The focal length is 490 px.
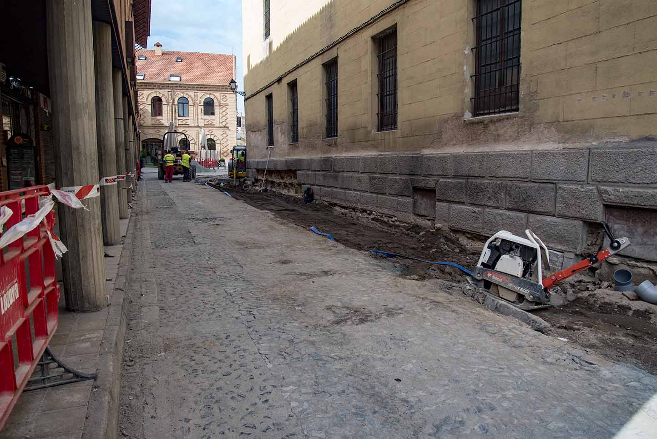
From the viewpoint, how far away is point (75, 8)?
4105 millimetres

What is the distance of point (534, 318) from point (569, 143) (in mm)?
2443

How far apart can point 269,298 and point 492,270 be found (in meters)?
2.44

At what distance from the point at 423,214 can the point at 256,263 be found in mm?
3605

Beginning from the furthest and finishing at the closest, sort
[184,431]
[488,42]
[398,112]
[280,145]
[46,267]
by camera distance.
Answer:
1. [280,145]
2. [398,112]
3. [488,42]
4. [46,267]
5. [184,431]

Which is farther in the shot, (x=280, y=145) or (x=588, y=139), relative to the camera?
(x=280, y=145)

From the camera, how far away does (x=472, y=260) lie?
7137 millimetres

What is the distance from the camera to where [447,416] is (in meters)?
2.92

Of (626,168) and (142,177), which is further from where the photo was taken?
(142,177)

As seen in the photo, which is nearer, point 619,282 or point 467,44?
point 619,282

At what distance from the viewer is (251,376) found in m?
3.42

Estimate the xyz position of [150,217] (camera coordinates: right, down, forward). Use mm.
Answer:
(-4131, -37, 11383)

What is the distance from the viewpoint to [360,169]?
11094mm

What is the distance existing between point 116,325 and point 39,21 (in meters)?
5.09

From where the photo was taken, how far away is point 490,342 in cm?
405

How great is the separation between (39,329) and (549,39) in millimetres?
6238

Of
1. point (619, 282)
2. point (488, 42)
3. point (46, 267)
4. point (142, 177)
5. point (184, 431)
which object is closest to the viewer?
point (184, 431)

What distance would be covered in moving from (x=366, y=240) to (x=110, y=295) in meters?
4.99

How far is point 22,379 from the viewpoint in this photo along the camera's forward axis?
8.30 ft

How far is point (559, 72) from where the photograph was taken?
600cm

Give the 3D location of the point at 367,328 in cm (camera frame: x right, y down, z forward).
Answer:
(35, 96, 432)

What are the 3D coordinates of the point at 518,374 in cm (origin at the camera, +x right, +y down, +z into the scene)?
(135, 109, 346)

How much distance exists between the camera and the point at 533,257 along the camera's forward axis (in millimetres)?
5102
